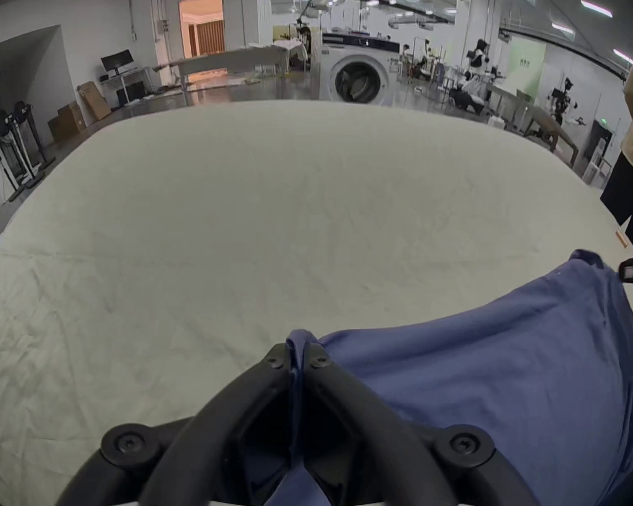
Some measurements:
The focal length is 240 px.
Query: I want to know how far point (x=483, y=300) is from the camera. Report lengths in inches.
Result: 8.0 inches.
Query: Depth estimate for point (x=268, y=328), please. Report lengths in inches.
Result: 6.9 inches.
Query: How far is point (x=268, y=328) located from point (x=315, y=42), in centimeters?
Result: 183.2 centimeters.
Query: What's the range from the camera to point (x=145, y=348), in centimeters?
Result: 14.8 centimeters.
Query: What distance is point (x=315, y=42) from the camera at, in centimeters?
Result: 121.0 centimeters.
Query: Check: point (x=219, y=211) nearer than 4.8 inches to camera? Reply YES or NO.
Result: NO.
